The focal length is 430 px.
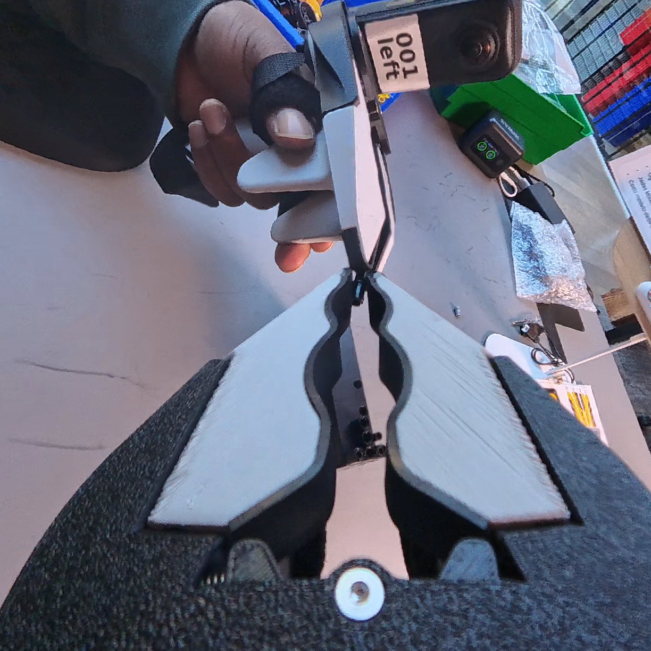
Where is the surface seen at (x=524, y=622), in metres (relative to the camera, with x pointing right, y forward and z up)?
(0.023, 0.048, -0.034)

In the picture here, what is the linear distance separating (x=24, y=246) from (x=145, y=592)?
0.789ft

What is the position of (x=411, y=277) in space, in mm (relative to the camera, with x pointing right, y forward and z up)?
(87, 414, 48)

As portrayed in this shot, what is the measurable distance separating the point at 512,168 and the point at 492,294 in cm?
28.3

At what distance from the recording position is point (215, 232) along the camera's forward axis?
1.023 feet

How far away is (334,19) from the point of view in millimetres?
180

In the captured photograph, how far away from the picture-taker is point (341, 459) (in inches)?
9.02

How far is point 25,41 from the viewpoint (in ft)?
0.89

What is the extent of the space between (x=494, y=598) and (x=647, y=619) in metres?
0.02

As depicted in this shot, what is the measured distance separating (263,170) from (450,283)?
0.31 metres

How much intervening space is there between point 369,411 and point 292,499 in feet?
0.85

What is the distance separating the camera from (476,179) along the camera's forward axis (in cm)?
58.5

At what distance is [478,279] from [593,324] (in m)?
0.27

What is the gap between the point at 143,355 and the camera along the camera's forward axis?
0.25 m

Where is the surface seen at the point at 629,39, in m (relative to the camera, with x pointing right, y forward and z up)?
(3.178, 4.113, 2.974)

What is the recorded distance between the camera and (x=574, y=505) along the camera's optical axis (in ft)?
0.21

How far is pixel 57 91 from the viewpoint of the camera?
0.27m

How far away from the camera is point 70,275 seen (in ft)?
0.82
